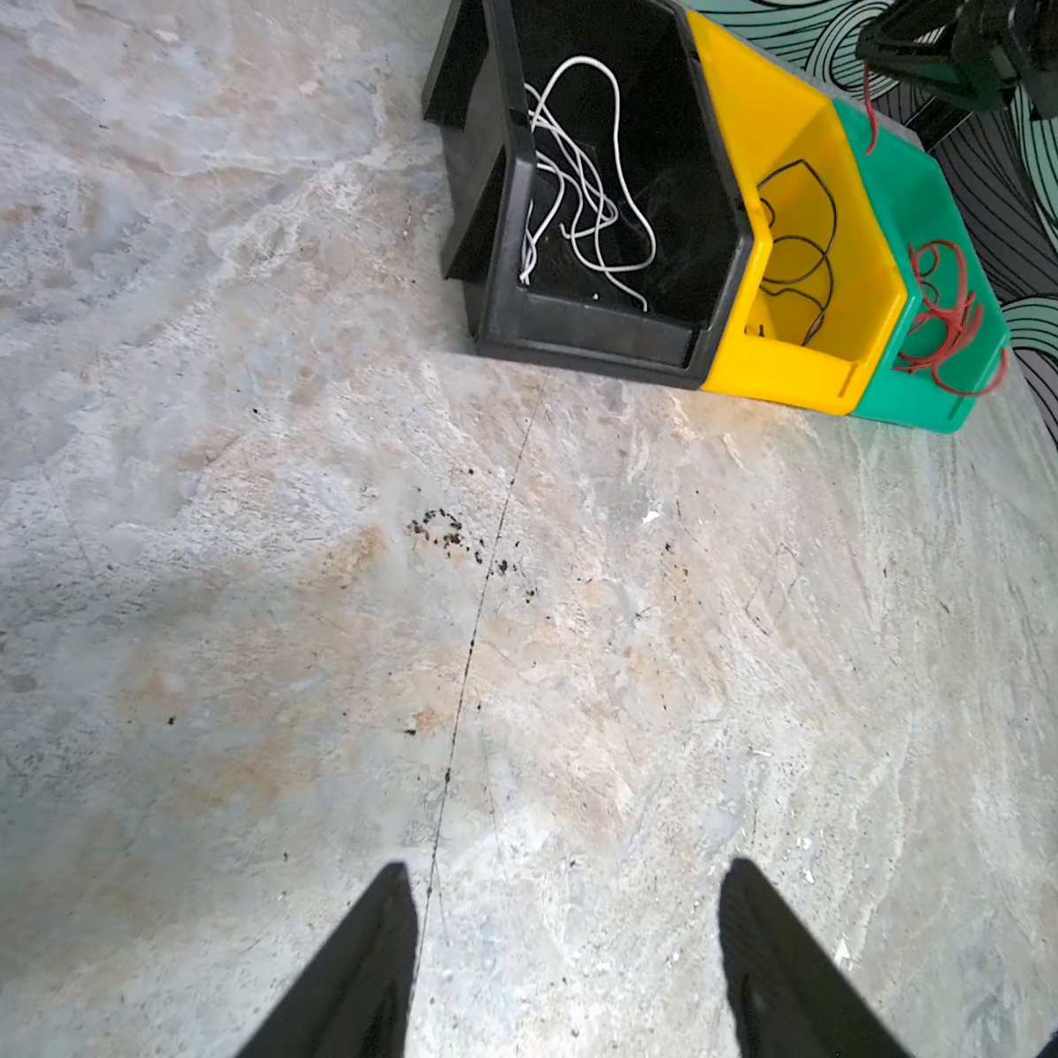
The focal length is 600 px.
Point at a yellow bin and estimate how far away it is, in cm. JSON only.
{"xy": [782, 130], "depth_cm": 37.3}
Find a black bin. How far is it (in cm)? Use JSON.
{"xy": [564, 321], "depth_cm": 24.9}
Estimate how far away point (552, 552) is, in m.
0.26
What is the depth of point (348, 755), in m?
0.19
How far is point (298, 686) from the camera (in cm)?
19.3
